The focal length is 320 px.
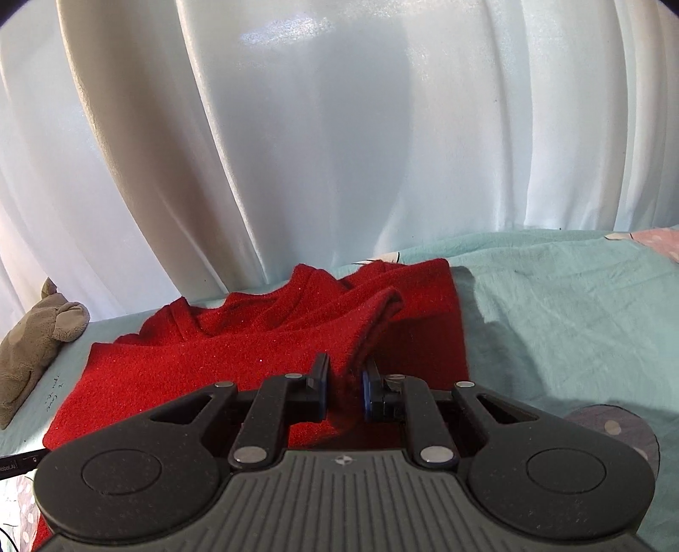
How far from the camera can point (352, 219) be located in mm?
366

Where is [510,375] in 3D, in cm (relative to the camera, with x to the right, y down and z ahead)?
(11.6, 6.1, 19.4)

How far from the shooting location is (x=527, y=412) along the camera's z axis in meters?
0.068

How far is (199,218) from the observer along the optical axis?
372 mm

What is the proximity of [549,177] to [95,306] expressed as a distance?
0.825 meters

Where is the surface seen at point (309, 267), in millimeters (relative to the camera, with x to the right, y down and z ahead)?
(-39, -23, 339)

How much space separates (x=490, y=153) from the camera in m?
0.293

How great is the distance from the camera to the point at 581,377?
0.556 ft

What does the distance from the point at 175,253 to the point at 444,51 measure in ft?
1.362

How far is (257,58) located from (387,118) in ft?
0.484

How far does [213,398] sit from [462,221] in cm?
34.7

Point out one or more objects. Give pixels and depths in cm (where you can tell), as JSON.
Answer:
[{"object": "pale teal sheet", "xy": [552, 306], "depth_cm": 22.8}, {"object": "red knit garment", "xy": [255, 340]}]

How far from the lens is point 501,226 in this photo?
0.356 meters

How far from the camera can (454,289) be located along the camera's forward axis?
257mm

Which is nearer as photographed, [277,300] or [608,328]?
[608,328]

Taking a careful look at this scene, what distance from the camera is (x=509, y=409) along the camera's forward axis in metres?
0.072
